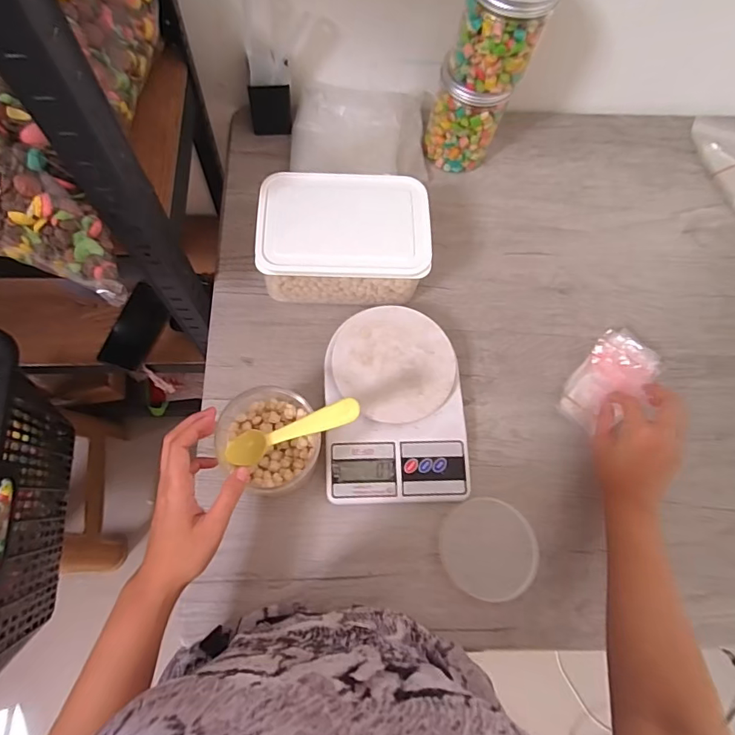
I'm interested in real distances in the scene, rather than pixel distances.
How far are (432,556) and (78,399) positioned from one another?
38.45 inches

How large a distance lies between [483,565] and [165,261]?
0.462 m

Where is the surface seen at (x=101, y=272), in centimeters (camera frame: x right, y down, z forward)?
(-24.5, -8.8, 41.4)

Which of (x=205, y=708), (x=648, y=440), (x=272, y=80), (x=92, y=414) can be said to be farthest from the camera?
(x=92, y=414)

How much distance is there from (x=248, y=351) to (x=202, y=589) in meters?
0.252

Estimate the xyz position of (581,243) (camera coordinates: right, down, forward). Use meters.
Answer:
(0.282, -0.167, 0.640)

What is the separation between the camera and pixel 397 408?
19.92 inches

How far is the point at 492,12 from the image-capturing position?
46.5cm

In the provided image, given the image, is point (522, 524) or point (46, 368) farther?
point (46, 368)

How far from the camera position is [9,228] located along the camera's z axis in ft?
1.220

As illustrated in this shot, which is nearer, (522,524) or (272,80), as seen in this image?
(522,524)

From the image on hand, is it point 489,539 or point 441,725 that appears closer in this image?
point 441,725

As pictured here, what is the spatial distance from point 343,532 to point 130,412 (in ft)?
2.949

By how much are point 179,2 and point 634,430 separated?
0.684 meters

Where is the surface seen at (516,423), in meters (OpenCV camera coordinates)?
(0.164, 0.060, 0.541)

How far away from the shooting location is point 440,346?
529 millimetres

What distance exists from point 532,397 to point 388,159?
0.353 metres

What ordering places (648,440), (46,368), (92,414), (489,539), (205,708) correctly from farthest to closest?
(92,414)
(46,368)
(489,539)
(648,440)
(205,708)

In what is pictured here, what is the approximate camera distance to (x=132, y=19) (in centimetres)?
43.8

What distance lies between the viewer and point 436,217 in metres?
0.625

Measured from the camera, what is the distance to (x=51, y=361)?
799 mm

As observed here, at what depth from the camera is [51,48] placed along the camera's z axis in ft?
0.880

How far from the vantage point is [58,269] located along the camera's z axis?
1.380ft
